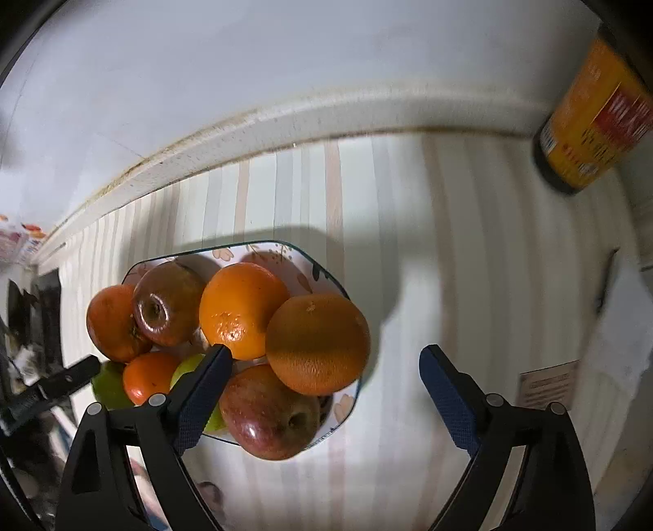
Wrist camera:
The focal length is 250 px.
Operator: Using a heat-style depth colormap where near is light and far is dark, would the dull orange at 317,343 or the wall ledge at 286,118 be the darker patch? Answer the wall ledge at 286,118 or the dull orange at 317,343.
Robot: The wall ledge
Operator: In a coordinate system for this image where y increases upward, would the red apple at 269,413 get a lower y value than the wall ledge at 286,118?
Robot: Yes
